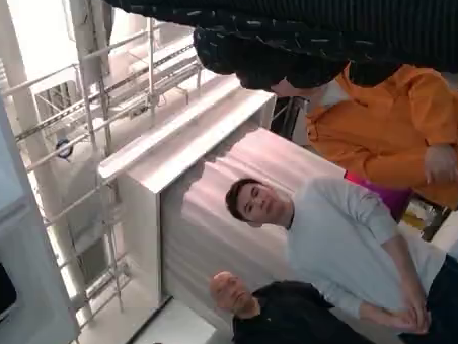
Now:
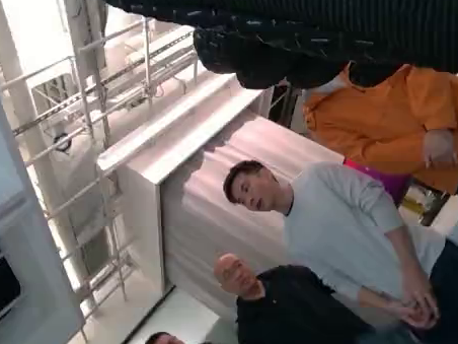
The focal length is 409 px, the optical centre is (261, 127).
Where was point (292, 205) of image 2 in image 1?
[293, 218]
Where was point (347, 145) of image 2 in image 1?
[348, 158]
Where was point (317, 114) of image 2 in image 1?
[319, 126]
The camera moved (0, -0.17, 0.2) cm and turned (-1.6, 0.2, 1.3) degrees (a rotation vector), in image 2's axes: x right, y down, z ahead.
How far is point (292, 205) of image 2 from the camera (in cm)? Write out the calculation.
Same point in image 1: (293, 218)
Lens distortion: small
Corrected for the turn = (293, 218) rotated by (1.6, -0.2, -1.3) degrees = (293, 205)
Parallax in x = 293 - 292 = 1 px, too small to triangulate
Depth ≈ 130.8 cm
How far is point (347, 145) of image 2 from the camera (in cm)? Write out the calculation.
Same point in image 1: (348, 158)
Lens distortion: small
Corrected for the turn = (348, 158) rotated by (1.6, -0.2, -1.3) degrees = (347, 145)
Parallax in x = 347 - 347 = 0 px, too small to triangulate
Depth ≈ 126.3 cm
